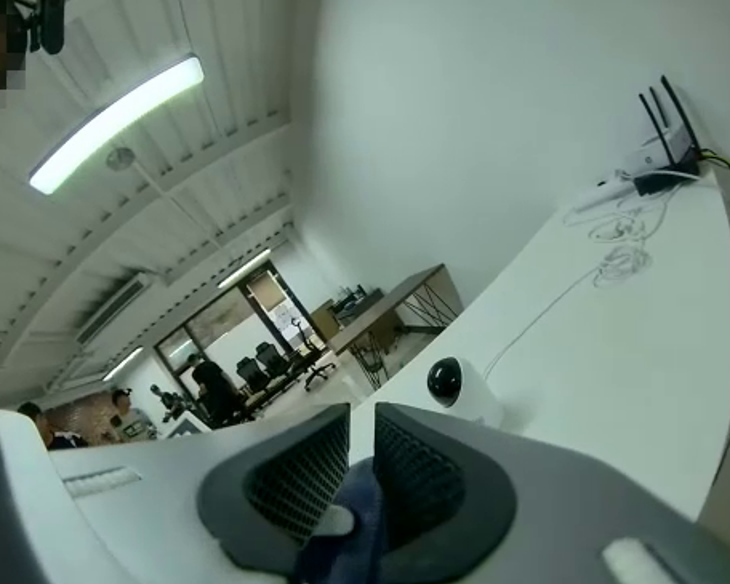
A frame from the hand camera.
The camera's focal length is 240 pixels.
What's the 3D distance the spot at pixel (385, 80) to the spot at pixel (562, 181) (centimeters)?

About 99.7cm

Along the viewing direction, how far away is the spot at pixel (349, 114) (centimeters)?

About 142.0cm

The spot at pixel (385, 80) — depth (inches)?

About 40.3in

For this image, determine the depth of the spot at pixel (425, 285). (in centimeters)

About 182.8cm

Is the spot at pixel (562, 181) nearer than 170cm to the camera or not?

Yes

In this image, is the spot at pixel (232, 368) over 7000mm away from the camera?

No

